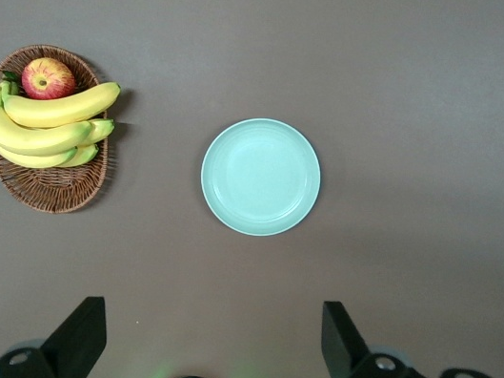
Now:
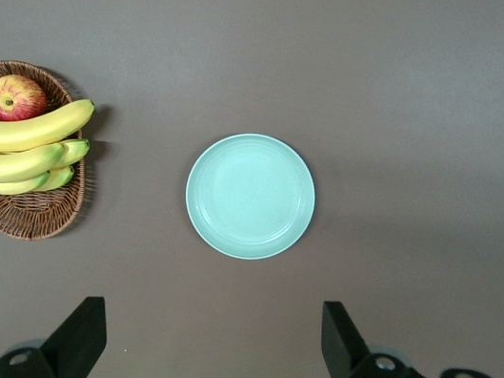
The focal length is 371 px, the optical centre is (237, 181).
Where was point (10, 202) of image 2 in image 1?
[35, 178]
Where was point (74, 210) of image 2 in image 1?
[97, 186]
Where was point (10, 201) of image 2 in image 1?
[35, 177]
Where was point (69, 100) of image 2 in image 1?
[96, 83]
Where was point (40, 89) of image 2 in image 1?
[70, 72]
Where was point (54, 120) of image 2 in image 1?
[84, 100]
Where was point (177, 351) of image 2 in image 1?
[186, 324]
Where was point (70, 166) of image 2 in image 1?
[95, 144]
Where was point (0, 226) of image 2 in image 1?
[26, 200]
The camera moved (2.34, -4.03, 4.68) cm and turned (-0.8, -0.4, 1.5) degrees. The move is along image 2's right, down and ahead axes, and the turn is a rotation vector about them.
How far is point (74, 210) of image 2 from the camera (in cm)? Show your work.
Match in image 1: (97, 186)
Lens distortion: small
With the camera's turn undone = (97, 186) rotated by (0.8, 0.4, -1.5) degrees = (100, 184)
Disparity in x = 100 - 74 = 26 px
Pixels from centre = 100 - 237 = -137 px
Depth = (focal length × move right - pixels from centre × move ahead) / disparity = (371 × 2.34 - (-137) × 4.68) / 26 = (868.14 - (-641.16)) / 26 = 1509.3 / 26 = 58.0 cm
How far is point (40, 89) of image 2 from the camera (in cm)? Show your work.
Match in image 1: (70, 72)
Lens distortion: small
With the camera's turn undone = (70, 72) rotated by (0.8, 0.4, -1.5) degrees = (70, 71)
Disparity in x = 70 - 40 = 30 px
Pixels from centre = 70 - 237 = -167 px
Depth = (focal length × move right - pixels from centre × move ahead) / disparity = (371 × 2.34 - (-167) × 4.68) / 30 = (868.14 - (-781.56)) / 30 = 1649.7 / 30 = 55.0 cm
